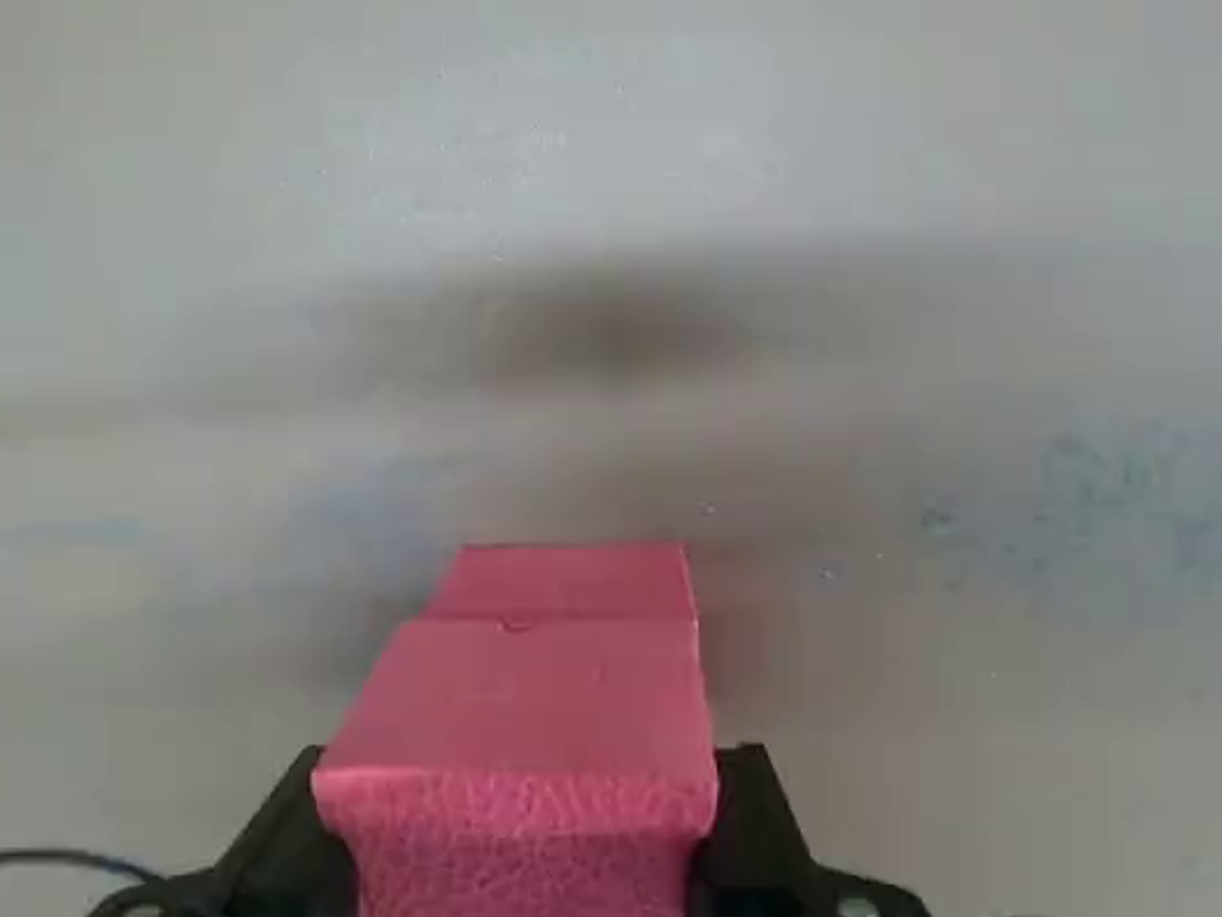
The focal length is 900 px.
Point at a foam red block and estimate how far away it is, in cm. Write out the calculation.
Location: (517, 776)
Endpoints: (317, 794), (715, 794)
Size in pixels = 715 - 317 = 398 px
Physical size ≈ 5.1 cm
Distance from the camera = focal length · physical size / size in pixels = 900 · 5.1 / 398 = 11.5 cm
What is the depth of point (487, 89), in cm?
22.0
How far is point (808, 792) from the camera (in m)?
0.271
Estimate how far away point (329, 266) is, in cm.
23.2
